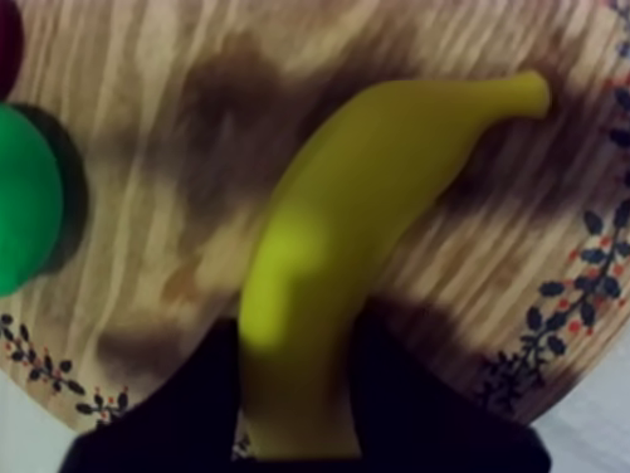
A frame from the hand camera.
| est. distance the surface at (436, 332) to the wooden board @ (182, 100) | 11.0 cm |
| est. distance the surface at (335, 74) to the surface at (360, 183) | 4.4 cm |
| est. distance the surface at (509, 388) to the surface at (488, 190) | 6.5 cm |
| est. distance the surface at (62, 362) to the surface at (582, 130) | 21.4 cm |
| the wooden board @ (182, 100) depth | 15.0 cm |
